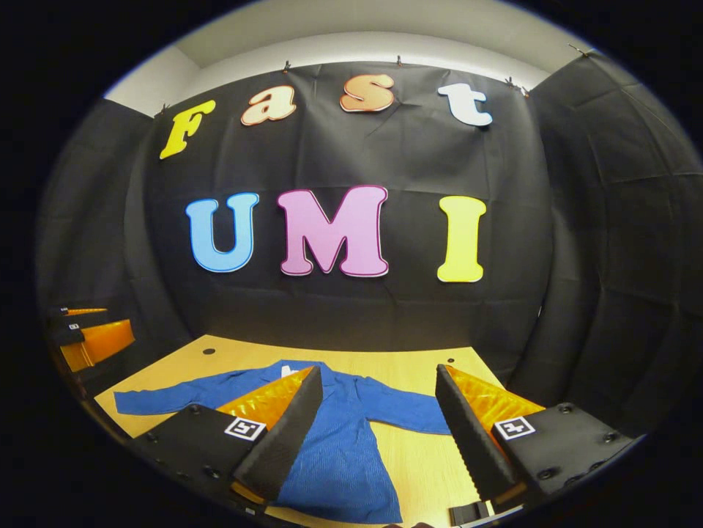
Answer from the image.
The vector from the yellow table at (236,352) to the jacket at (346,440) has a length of 0.610 m.
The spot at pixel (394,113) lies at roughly 0.667 m from the camera.
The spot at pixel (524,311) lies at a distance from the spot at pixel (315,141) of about 1.020 m.
